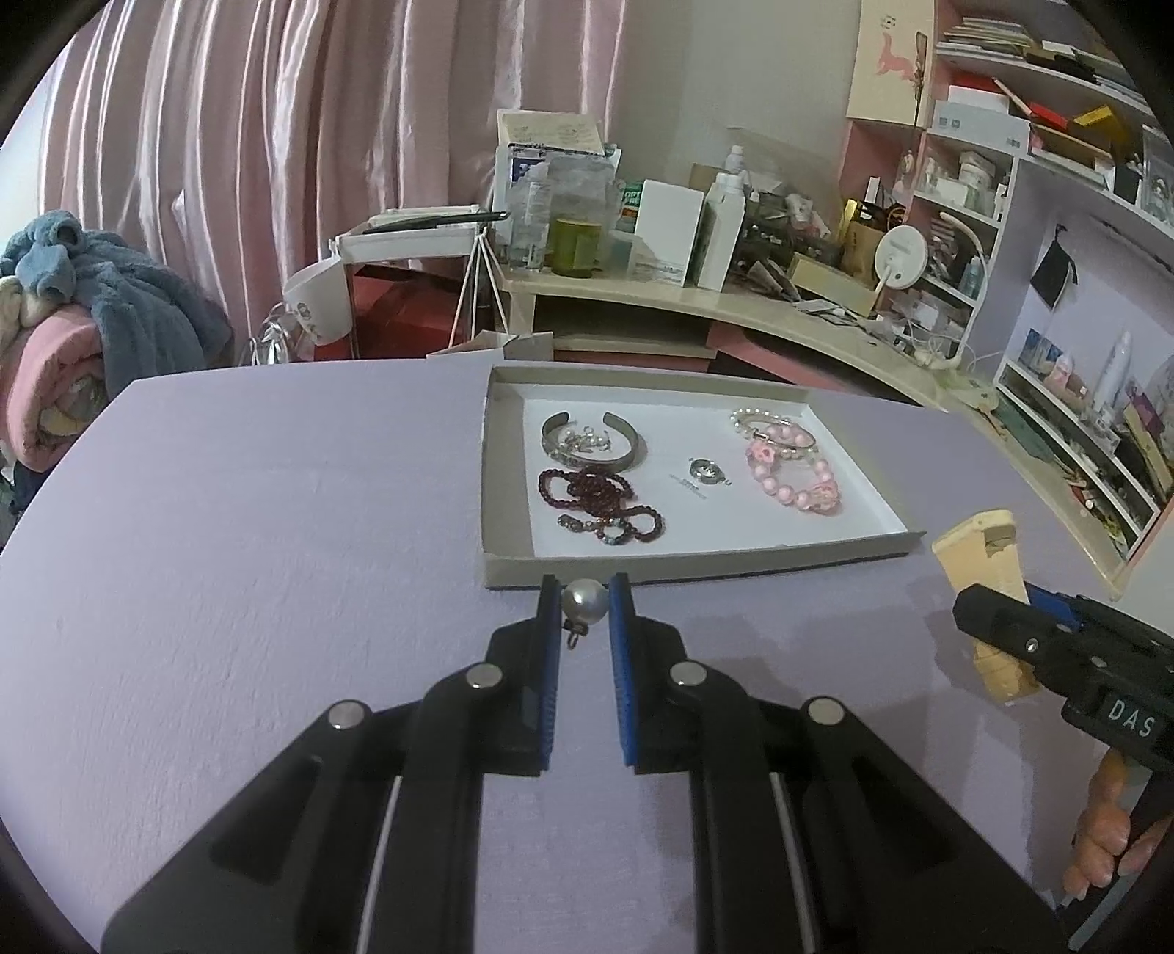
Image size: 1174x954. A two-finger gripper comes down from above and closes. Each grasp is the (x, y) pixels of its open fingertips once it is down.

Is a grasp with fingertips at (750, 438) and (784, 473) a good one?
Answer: Yes

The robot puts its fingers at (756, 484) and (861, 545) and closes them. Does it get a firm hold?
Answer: No

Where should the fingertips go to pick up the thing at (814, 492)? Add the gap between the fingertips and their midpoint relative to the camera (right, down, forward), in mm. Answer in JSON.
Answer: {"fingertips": [[743, 443], [841, 497]], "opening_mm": 90, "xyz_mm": [160, -7, 324]}

